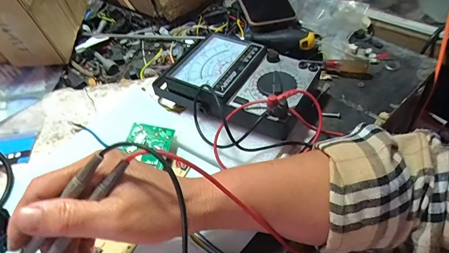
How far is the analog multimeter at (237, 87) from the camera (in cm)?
41.1
